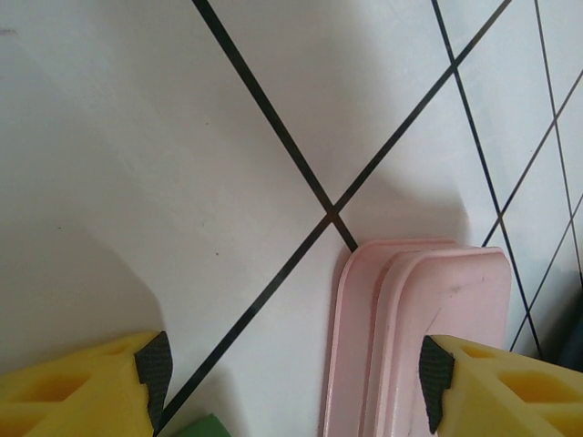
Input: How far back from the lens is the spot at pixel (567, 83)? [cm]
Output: 26.0 centimeters.
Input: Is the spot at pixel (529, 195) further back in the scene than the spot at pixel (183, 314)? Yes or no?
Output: Yes.
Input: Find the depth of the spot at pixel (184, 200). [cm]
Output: 9.6 centimeters.
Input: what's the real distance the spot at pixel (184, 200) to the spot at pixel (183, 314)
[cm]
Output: 3.2 centimeters.
